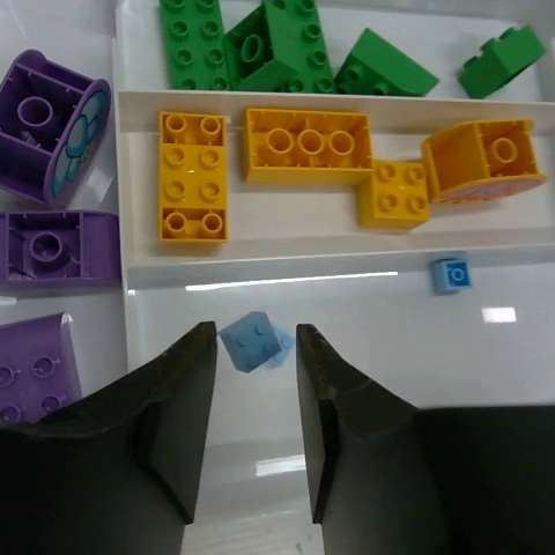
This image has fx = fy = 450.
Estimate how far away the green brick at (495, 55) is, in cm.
26.0
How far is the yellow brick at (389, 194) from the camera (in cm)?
23.1
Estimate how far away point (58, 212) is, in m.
0.192
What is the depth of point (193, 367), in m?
0.114
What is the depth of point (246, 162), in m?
0.219
